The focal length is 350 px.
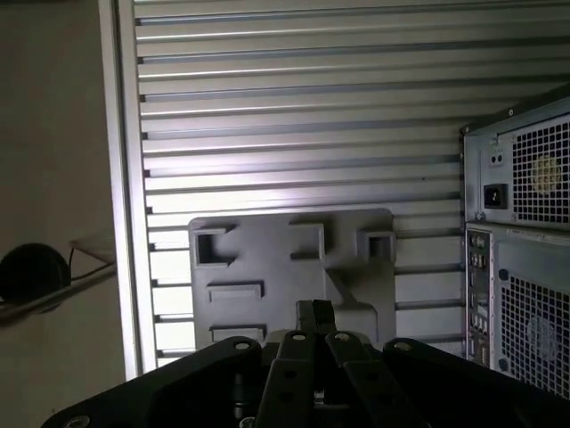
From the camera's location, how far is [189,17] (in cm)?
36.5

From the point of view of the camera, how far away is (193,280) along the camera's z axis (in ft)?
1.225

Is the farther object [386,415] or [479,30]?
[479,30]

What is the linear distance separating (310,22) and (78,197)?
105.9 cm

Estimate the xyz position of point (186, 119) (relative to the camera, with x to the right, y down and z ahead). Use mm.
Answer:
(-105, -105, 372)

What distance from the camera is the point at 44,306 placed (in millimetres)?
548

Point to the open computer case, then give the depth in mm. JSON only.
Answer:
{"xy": [521, 294], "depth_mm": 285}

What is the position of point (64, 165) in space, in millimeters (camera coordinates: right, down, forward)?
(-722, -171, 1138)

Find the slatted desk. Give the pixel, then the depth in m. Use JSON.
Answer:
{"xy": [295, 108], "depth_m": 0.370}

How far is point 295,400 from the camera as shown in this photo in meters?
0.078

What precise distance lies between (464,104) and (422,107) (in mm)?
44

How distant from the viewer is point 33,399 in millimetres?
1190

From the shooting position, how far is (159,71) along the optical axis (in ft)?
1.213

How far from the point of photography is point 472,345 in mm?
362

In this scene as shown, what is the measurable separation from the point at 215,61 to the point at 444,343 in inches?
15.45

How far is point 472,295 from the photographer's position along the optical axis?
1.180 ft

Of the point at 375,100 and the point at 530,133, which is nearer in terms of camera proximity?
the point at 530,133

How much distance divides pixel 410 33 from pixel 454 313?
30.3 cm

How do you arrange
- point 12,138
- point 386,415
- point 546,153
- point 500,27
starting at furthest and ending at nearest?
point 12,138
point 500,27
point 546,153
point 386,415

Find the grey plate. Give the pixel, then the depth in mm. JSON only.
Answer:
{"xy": [295, 259], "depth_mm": 368}
